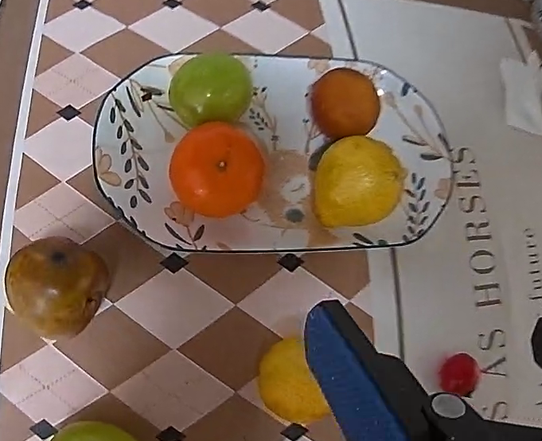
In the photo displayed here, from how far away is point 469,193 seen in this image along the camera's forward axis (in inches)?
15.76

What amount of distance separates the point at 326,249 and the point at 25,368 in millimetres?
214

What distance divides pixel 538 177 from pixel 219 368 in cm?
34.4

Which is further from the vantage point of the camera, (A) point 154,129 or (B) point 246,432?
(A) point 154,129

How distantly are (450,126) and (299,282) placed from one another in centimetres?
20.5

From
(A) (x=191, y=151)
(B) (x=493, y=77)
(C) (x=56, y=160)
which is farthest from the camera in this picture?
(B) (x=493, y=77)

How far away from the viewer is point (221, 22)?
404 millimetres

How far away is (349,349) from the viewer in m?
0.100

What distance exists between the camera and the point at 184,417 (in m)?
0.297

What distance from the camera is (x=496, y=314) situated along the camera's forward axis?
37.0 cm

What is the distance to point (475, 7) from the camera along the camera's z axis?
48.9 centimetres

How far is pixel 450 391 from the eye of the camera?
325mm

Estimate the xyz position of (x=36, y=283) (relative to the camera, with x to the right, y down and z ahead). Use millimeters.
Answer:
(-128, 38, 246)

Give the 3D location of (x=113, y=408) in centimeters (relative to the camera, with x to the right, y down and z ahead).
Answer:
(-9.5, 12.4, 28.8)

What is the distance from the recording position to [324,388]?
0.364 feet

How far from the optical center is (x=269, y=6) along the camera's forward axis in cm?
42.2

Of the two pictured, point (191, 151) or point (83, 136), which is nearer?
point (191, 151)

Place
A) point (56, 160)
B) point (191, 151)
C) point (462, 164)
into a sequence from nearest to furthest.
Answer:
point (191, 151) < point (56, 160) < point (462, 164)

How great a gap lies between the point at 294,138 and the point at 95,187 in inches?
6.08

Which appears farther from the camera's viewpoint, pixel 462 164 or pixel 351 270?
pixel 462 164

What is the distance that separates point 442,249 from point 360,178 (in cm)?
11.7

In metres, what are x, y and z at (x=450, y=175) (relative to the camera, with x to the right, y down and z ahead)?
(0.144, -0.031, 0.366)

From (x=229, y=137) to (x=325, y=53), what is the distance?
16.5 centimetres
